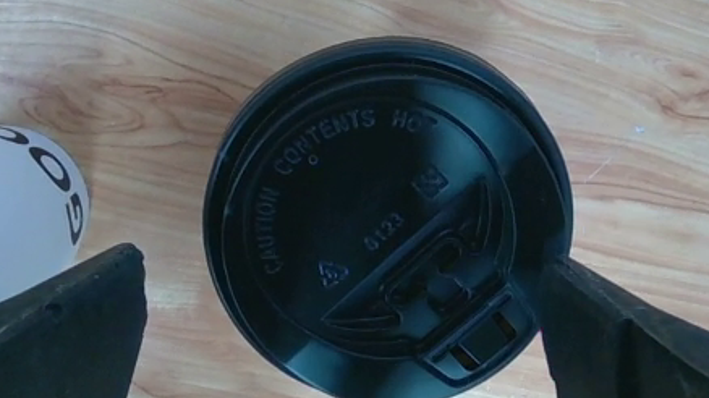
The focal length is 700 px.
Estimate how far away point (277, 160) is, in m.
0.151
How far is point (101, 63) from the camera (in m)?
0.259
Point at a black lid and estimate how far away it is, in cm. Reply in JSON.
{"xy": [387, 201], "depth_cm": 15.3}
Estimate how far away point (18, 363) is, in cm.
9.6
